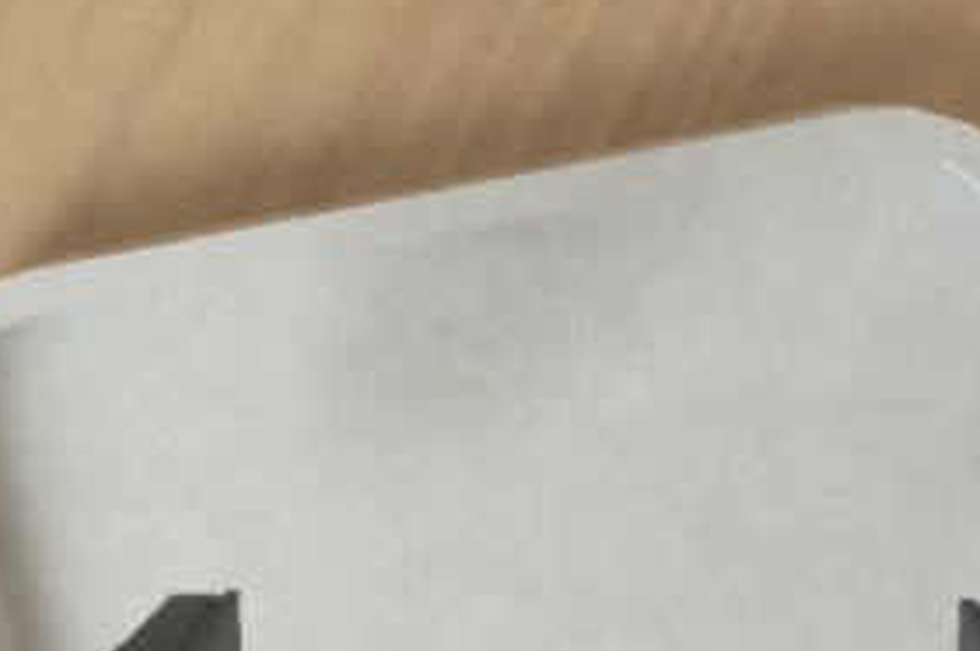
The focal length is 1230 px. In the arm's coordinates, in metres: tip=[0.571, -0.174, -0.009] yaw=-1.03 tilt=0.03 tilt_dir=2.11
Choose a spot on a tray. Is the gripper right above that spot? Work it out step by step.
Tray: pixel (540, 481)
Going straight down, the gripper lands at: (609, 558)
Gap right in the image ≈ -0.008 m
Gap up in the image ≈ 0.010 m
Image right, in the arm's axes = (cos(yaw), sin(yaw)) = (cos(-1.03), sin(-1.03)) = (0.515, -0.857)
Image up, in the arm's axes = (-sin(yaw), cos(yaw)) = (0.857, 0.515)
Move = gap right × image right + gap up × image up = -0.008 × (0.515, -0.857) + 0.010 × (0.857, 0.515) = (0.004, 0.012) m
New position = tip + move = (0.571, -0.174) + (0.004, 0.012) = (0.575, -0.162) m
Distance to move = √(0.004² + 0.012²) = 0.013 m
Lined up (within 0.02 m)? 0.013 < 0.02, so yes
